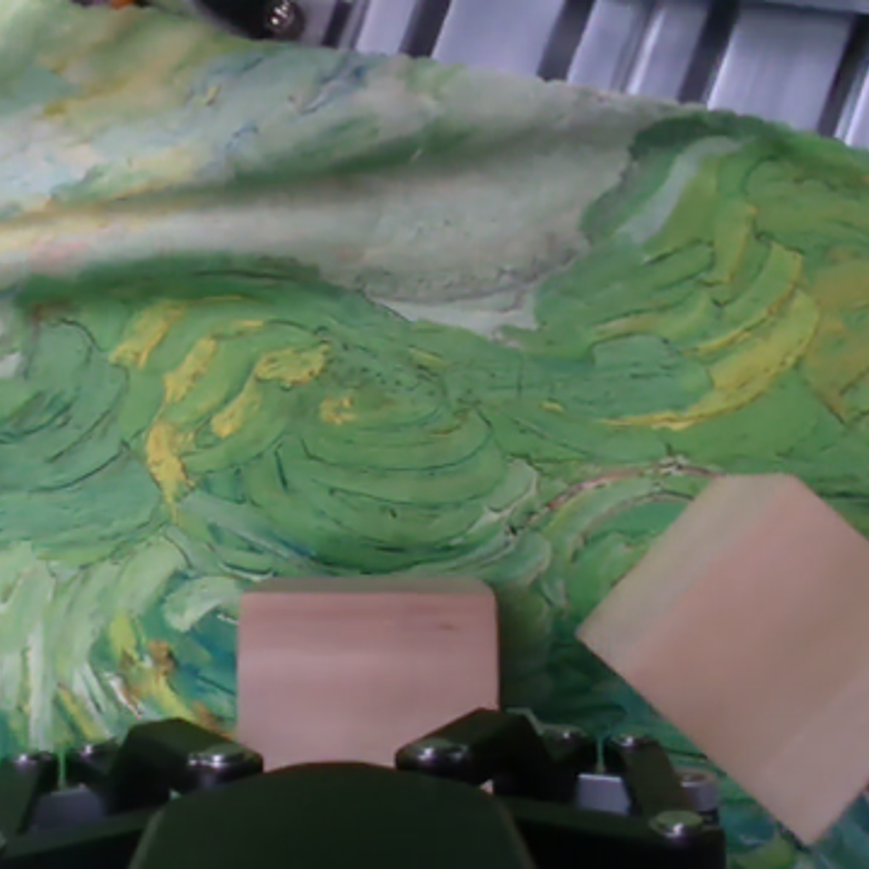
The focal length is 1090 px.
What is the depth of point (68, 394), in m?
0.32
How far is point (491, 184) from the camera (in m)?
0.30
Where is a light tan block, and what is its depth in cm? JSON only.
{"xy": [370, 672], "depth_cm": 25.2}
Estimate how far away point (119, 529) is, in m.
0.31
